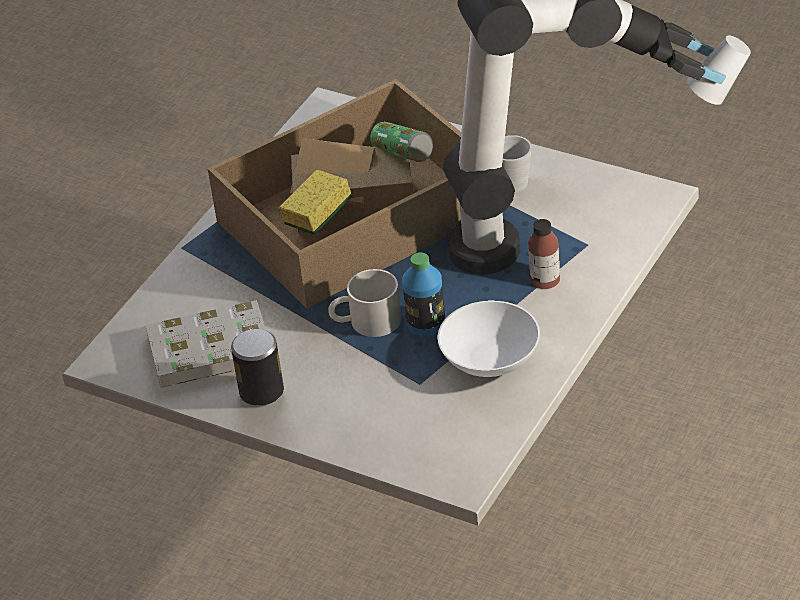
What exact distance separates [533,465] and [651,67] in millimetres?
1400

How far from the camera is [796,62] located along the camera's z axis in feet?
19.435

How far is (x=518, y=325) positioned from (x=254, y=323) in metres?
0.444

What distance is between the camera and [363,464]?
3.769 meters

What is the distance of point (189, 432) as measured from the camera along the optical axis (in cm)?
512.7

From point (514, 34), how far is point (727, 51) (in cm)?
41.5

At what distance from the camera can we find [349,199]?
4.152m

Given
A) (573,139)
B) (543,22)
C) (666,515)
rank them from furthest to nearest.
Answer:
(573,139), (666,515), (543,22)

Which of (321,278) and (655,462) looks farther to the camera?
(655,462)

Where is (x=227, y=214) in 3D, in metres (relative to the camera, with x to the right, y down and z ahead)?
(-0.303, -0.150, 4.185)

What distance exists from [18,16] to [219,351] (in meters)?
2.650

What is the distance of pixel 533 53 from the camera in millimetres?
6044

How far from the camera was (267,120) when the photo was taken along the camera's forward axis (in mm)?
5929

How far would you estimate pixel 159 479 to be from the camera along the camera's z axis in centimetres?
503.0

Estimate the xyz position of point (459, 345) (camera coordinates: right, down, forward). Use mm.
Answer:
(98, 75, 3936)

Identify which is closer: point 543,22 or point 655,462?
point 543,22

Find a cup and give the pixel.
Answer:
(517, 160)

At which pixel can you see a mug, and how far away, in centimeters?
[371,303], 393.7 centimeters

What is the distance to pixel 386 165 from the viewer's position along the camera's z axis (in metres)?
4.179
